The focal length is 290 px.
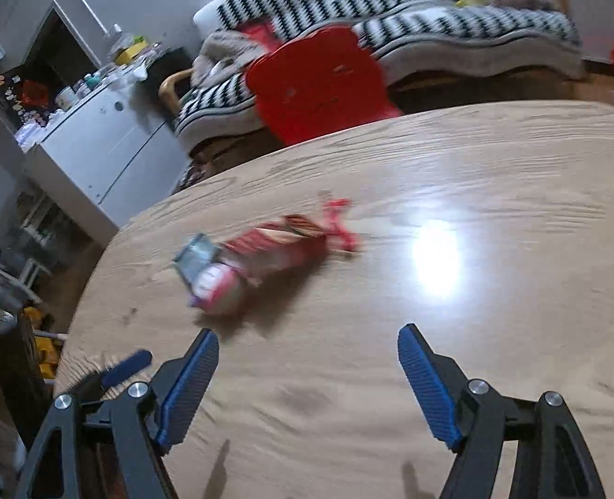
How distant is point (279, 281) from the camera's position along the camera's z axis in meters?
0.288

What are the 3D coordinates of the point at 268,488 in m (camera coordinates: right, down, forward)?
(-0.031, 0.185, 0.162)

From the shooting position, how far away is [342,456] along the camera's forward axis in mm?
162

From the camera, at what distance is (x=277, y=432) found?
192mm

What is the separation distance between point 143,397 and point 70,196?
1.515m

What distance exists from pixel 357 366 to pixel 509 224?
7.23 inches

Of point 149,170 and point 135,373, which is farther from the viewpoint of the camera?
point 149,170

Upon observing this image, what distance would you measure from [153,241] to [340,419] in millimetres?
454

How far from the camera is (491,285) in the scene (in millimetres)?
190

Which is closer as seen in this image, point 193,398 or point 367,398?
point 193,398

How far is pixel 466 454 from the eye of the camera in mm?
46

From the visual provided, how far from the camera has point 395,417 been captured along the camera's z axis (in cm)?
16.6

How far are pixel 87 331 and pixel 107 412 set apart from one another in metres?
0.528

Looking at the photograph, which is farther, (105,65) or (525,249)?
(105,65)

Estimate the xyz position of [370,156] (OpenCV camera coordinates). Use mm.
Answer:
(82, -121, 349)

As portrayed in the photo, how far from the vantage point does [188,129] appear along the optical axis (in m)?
1.036

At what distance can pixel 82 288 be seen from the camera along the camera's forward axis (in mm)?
1986

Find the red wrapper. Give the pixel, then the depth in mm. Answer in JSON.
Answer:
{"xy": [276, 249], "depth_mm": 257}
